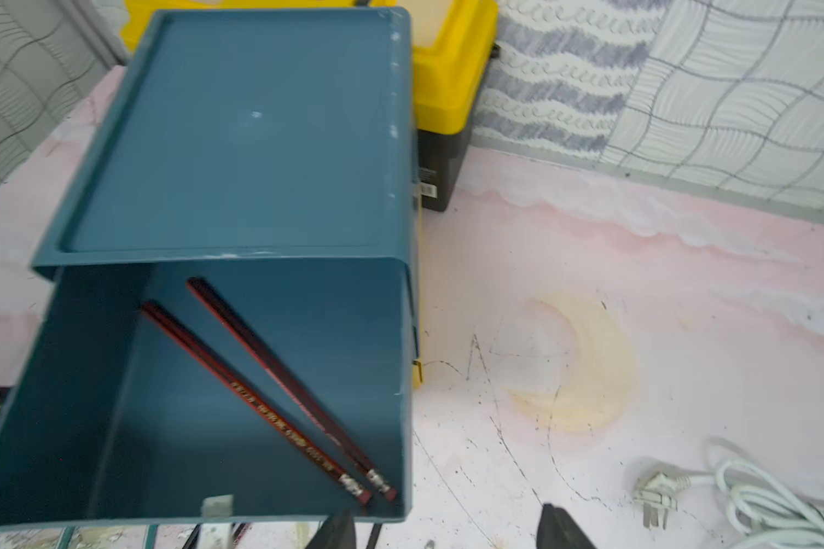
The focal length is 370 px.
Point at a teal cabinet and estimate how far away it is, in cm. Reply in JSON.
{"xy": [242, 130], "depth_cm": 22.0}
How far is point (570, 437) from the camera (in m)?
0.369
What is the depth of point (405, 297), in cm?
19.7
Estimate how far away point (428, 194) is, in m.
0.450
